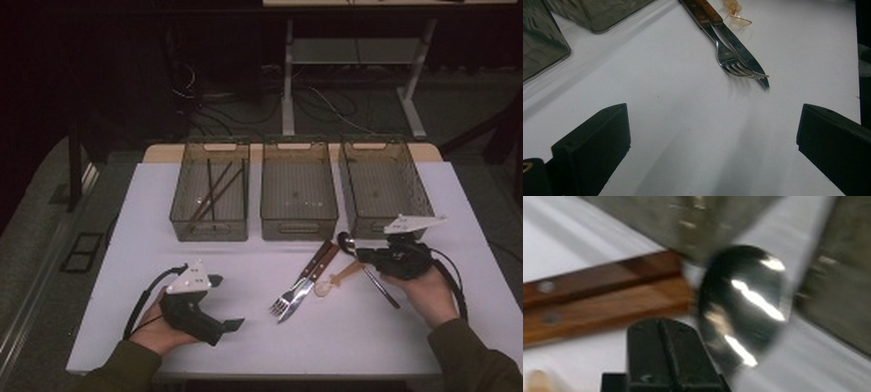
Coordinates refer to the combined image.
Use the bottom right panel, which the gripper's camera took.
- Which is more close to camera, the surface at 538,213 or the surface at 527,303?
= surface at 527,303
- At what distance from the camera does the surface at 692,286 appear, in inches? No need to be exact. Number only.
= 7
- Could you estimate how far the surface at 844,216 is from the camera, in inches? No need to be exact. Number only.
= 5
- I'd like the distance from the camera to the surface at 805,356. Answer in inches. No need to be exact. Number only.
= 6
- Tell me the distance from the viewpoint to the surface at 615,227. Answer in inches. No need to be exact. Number only.
= 8
- How far does the surface at 632,255 lie from the point of view of this shot, in inches? No need to be exact. Number only.
= 8
